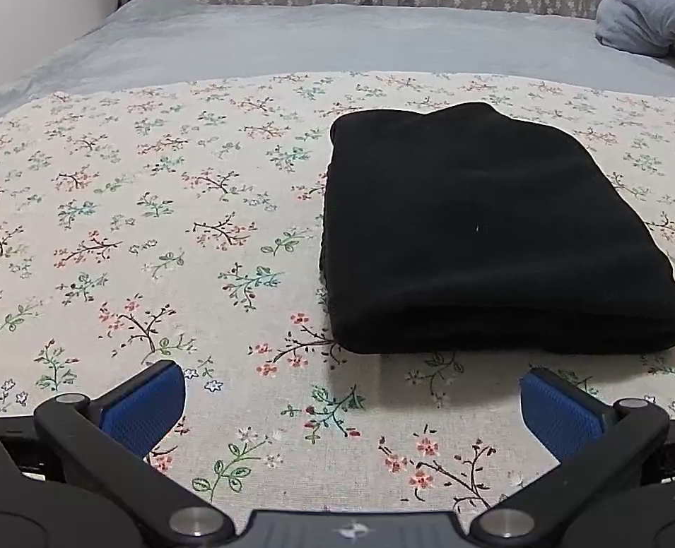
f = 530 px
1. Is the point at column 95, row 128 nearer the camera than the point at column 68, row 332 is?
No
2. Tell me the distance between the camera and the point at column 370, row 59. Reply in plain English.
The range from the camera to the point at column 370, row 59 is 755 millimeters.
3. Which is the more distant of the point at column 566, row 116 and the point at column 476, row 289? Reply in plain English.
Of the point at column 566, row 116 and the point at column 476, row 289, the more remote from the camera is the point at column 566, row 116.
4. In this picture, how far from the camera is the point at column 85, row 38? Reply in plain English.
The point at column 85, row 38 appears at a camera distance of 1046 millimeters.
5. Estimate the distance between the camera and the point at column 360, row 191. Reply in plain English.
The point at column 360, row 191 appears at a camera distance of 297 millimeters.
6. Distance from the point at column 566, row 116 to the point at column 360, row 191? Reply in plain English.
The actual distance between the point at column 360, row 191 and the point at column 566, row 116 is close to 379 millimeters.
